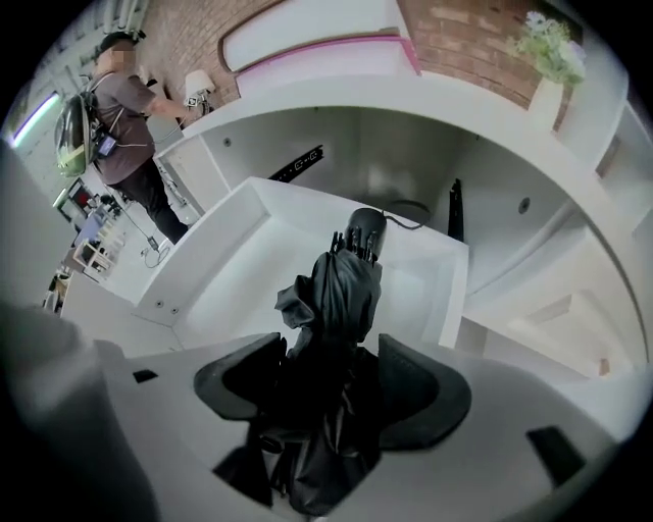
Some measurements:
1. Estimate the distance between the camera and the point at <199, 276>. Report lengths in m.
0.213 m
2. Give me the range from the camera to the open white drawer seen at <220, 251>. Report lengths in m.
0.231 m
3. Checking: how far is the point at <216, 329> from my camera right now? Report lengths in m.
0.192 m
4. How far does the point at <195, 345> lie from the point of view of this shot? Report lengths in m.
0.182 m
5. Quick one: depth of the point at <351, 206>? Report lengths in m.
0.161 m
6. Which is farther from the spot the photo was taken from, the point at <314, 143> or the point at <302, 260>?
the point at <314, 143>
